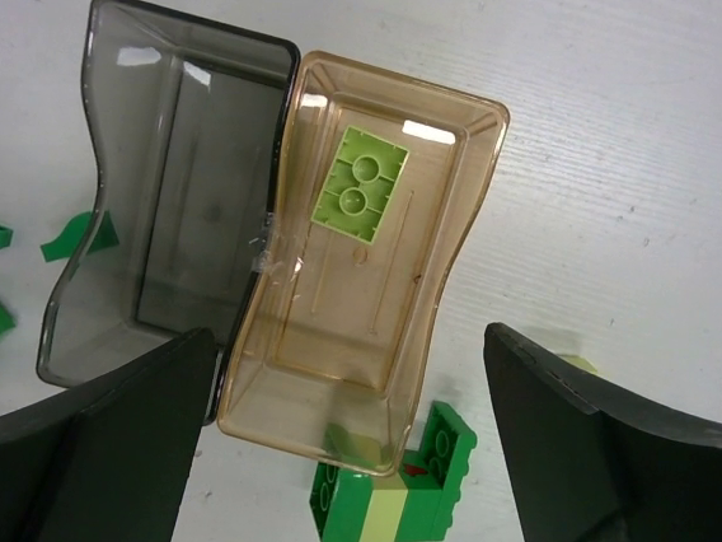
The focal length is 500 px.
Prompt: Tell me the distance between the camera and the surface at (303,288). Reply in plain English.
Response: The surface at (303,288) sits about 26.6cm away.

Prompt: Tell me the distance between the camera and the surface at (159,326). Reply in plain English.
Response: The surface at (159,326) sits about 27.5cm away.

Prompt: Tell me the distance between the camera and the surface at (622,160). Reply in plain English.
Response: The surface at (622,160) sits about 24.5cm away.

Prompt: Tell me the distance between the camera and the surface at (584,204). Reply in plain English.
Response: The surface at (584,204) sits about 25.0cm away.

